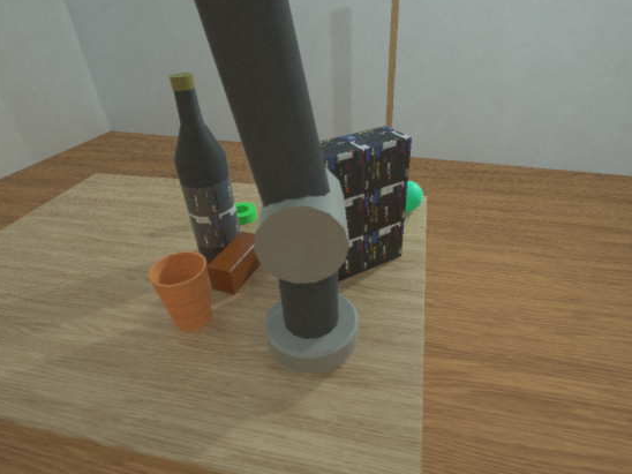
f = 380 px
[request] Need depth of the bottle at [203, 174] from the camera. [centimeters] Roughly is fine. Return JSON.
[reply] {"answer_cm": 56}
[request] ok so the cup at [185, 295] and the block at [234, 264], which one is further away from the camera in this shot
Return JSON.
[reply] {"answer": "block"}
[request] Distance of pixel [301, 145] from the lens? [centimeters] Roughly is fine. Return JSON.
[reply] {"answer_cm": 34}
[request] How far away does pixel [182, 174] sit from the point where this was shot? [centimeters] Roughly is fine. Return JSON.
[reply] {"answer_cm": 57}
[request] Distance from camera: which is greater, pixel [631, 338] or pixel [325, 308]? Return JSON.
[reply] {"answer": "pixel [631, 338]"}
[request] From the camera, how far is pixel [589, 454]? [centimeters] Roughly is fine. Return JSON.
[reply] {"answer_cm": 112}
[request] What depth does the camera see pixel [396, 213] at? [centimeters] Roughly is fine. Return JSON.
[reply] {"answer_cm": 60}
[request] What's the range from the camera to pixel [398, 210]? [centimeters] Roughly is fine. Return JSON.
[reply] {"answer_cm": 60}
